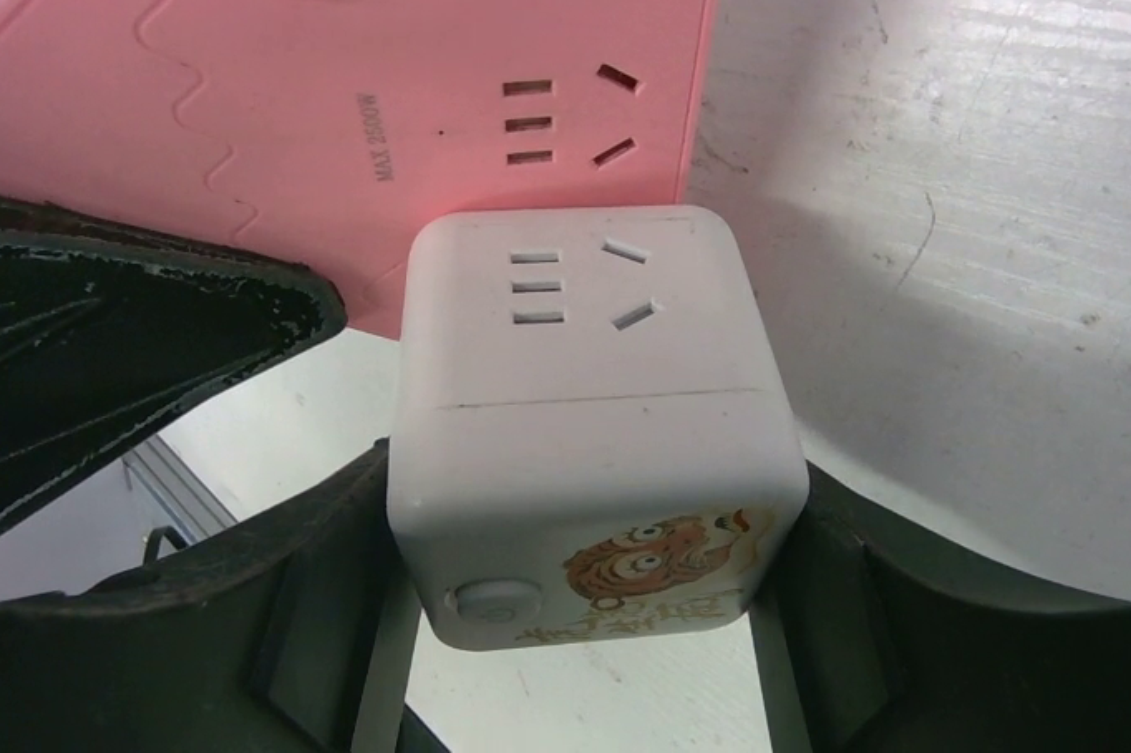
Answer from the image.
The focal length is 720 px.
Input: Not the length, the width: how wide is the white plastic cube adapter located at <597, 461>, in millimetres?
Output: 54
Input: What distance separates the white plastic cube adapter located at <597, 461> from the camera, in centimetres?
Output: 9.2
